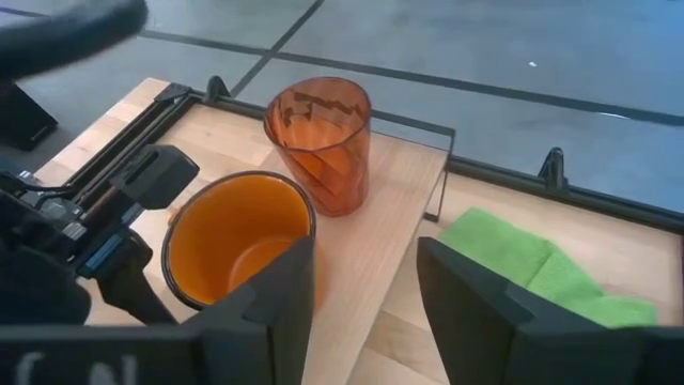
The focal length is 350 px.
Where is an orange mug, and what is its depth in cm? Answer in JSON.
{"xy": [243, 219], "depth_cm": 30.6}
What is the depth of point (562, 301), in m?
0.399
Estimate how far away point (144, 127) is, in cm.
72.2
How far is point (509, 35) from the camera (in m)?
2.174
